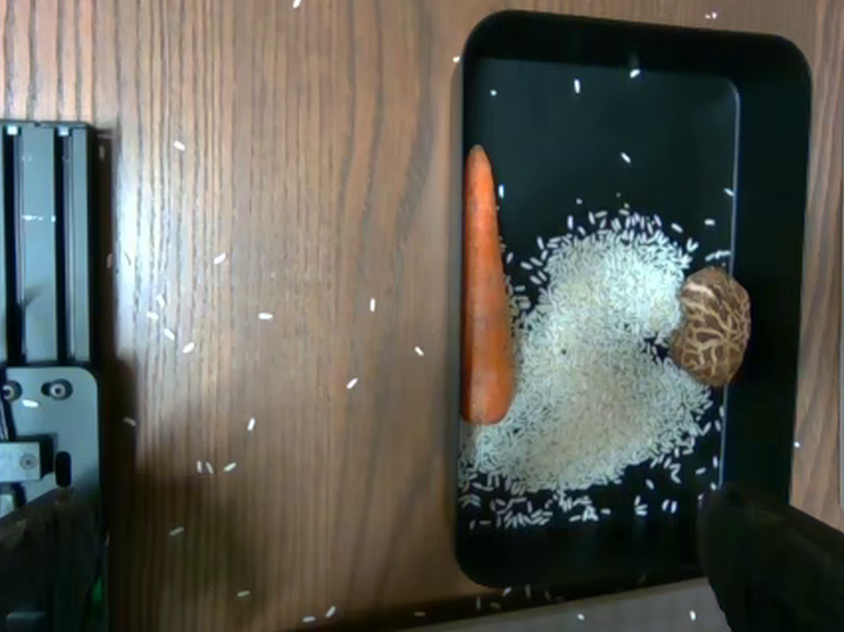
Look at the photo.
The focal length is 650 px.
nearest to tool tip (the shallow black rectangular tray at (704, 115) vs the carrot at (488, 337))	The carrot.
